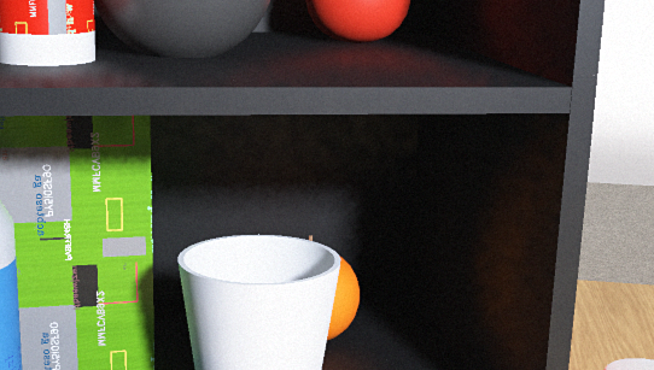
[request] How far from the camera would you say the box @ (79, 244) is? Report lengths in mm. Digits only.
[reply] 564
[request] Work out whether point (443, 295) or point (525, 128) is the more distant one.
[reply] point (443, 295)
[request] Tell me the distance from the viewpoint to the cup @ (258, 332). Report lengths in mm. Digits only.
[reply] 501
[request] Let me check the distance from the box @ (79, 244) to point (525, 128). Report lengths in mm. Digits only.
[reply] 251
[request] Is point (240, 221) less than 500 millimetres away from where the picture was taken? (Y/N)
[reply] N
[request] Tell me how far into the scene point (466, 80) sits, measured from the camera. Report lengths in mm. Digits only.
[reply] 489
